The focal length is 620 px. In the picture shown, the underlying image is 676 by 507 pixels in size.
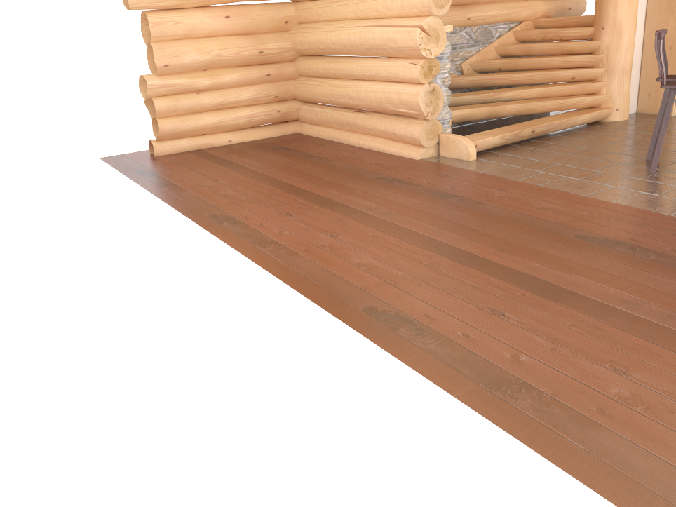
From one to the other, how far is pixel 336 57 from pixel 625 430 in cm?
724

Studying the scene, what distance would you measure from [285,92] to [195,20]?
68.0 inches

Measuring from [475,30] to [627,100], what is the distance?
94.9 inches

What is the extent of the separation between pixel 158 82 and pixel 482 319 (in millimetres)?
6670

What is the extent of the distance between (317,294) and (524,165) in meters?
3.79

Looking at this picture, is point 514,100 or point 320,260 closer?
point 320,260

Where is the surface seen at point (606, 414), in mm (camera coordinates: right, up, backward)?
(1157, -694, -2687)

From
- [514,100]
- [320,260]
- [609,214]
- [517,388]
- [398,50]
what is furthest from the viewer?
[514,100]

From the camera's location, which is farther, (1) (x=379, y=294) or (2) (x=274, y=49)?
(2) (x=274, y=49)

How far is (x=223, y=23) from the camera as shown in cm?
893

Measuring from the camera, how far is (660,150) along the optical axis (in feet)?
20.2

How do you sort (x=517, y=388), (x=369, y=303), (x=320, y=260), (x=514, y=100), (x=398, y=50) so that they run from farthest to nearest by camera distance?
(x=514, y=100) → (x=398, y=50) → (x=320, y=260) → (x=369, y=303) → (x=517, y=388)

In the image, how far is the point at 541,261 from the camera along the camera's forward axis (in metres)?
4.32

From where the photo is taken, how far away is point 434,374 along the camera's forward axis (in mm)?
3074

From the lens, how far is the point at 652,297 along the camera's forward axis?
145 inches

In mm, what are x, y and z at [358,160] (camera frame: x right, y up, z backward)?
(258, 1166, -7764)

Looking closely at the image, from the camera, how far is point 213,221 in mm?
5769

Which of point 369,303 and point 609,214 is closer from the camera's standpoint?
point 369,303

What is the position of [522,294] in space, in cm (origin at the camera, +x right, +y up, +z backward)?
(114, -26, -385)

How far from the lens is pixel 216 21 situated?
8.86 meters

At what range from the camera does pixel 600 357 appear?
312 cm

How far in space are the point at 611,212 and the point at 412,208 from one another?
1.67 m

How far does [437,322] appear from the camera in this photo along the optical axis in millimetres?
3579
